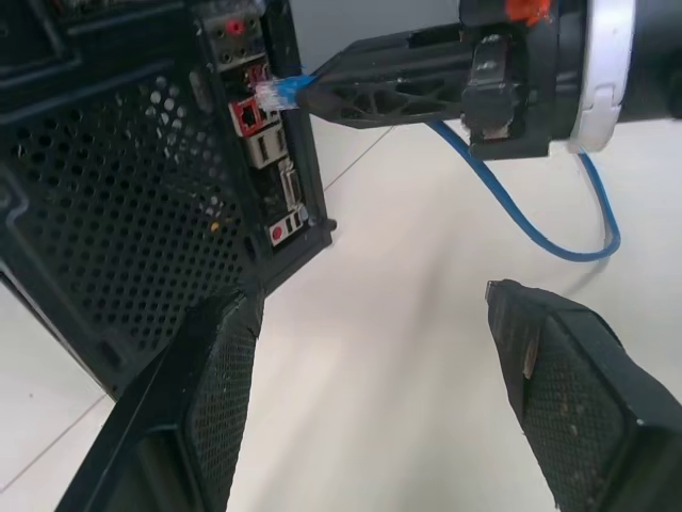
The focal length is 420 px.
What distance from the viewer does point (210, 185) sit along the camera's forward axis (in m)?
0.234

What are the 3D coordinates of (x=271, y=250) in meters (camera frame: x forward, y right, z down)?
(0.290, -0.048, -0.006)

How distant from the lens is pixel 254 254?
278 mm

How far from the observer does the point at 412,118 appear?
15.0cm

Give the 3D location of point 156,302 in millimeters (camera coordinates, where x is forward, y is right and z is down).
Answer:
(229, -101, 24)

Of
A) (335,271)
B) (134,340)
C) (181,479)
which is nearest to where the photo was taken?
(181,479)

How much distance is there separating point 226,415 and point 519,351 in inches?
2.30

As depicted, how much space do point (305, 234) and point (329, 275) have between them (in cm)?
3.6

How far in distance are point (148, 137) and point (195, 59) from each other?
0.045m

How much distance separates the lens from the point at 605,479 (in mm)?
60

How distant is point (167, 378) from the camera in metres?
0.065

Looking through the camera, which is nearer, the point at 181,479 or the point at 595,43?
the point at 181,479

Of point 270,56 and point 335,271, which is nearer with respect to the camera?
point 270,56

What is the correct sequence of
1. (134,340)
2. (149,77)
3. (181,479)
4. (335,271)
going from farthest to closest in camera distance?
(335,271)
(134,340)
(149,77)
(181,479)

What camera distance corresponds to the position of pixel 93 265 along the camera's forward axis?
19.5cm

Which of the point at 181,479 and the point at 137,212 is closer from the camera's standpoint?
the point at 181,479

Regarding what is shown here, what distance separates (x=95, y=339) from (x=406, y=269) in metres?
0.196

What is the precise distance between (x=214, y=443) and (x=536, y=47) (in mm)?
129

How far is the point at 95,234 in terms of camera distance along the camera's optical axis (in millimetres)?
192

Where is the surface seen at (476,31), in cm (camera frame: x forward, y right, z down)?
(12.4, 4.1, -6.8)

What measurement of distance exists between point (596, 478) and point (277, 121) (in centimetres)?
24.2

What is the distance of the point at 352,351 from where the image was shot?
25.0 cm

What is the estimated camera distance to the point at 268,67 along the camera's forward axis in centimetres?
24.0
